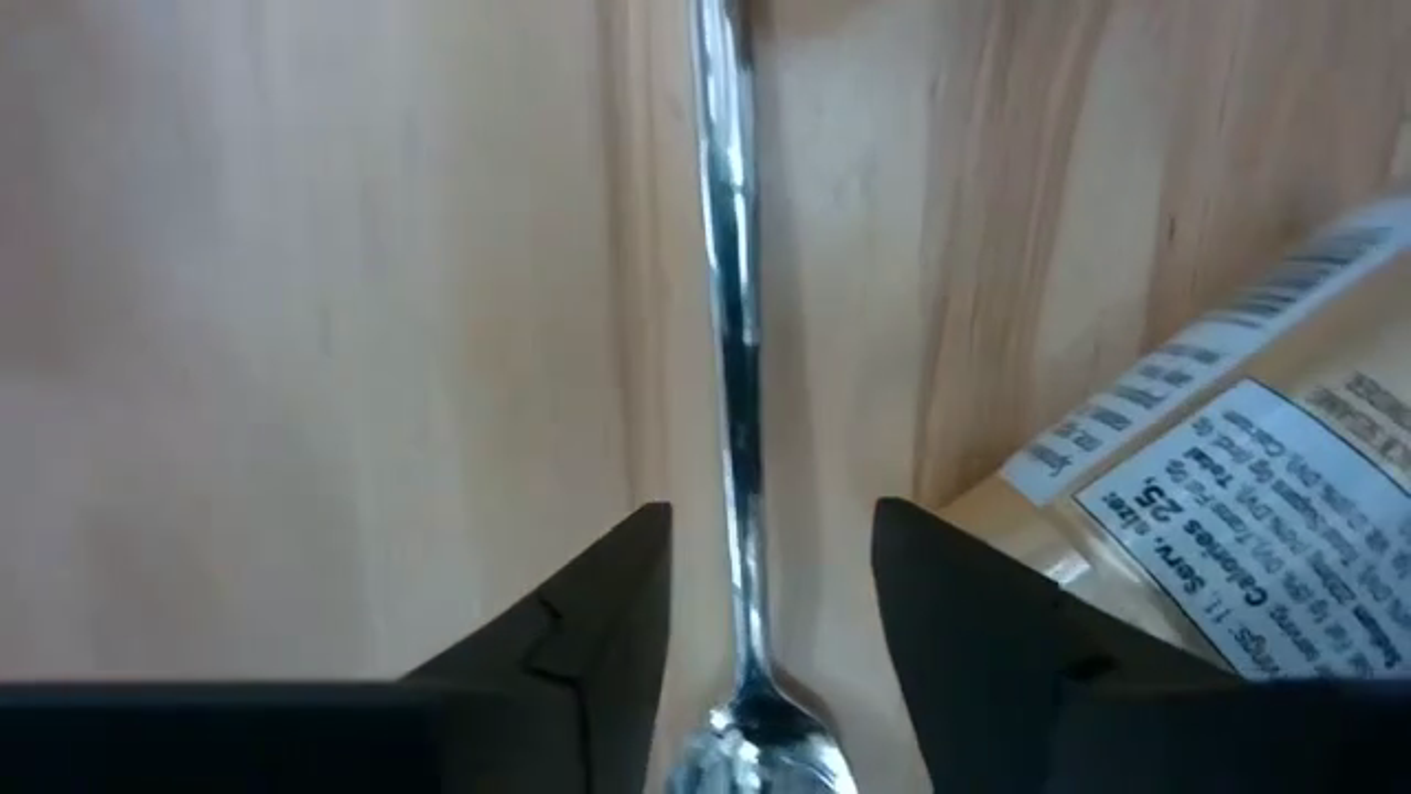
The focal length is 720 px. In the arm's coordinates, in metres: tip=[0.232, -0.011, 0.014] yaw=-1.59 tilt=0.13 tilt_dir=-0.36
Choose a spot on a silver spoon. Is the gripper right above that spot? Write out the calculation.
Silver spoon: pixel (735, 442)
Going straight down, the gripper lands at: (759, 471)
Error right in the picture ≈ -0.004 m
Error up in the picture ≈ 0.005 m
Picture right, in the arm's axes = (cos(yaw), sin(yaw)) = (cos(-1.59), sin(-1.59)) = (-0.019, -1.000)
Picture up, in the arm's axes = (-sin(yaw), cos(yaw)) = (1.000, -0.019)
Move = error right × picture right + error up × picture up = -0.004 × (-0.019, -1.000) + 0.005 × (1.000, -0.019) = (0.005, 0.004) m
Target = tip + move = (0.232, -0.011) + (0.005, 0.004) = (0.237, -0.007) m
Length of the move = √(0.005² + 0.004²) = 0.006 m
Lined up (within 0.02 m)? 0.006 < 0.02, so yes
